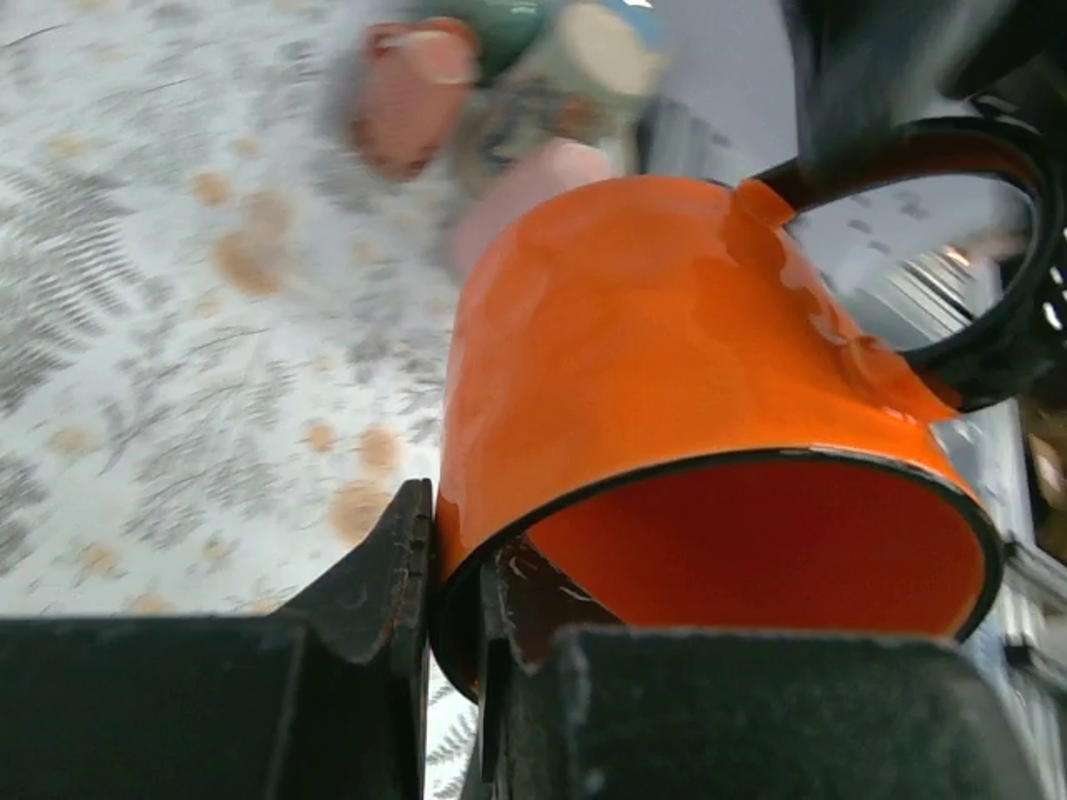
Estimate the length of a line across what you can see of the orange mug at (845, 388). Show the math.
True size ≈ 9.7 cm
Edges: (443, 432), (1066, 364)
Size in pixels = √((1066 − 443)² + (432 − 364)²) = 627 px
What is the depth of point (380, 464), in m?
0.444
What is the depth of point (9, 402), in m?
0.356
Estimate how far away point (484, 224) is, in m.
0.496
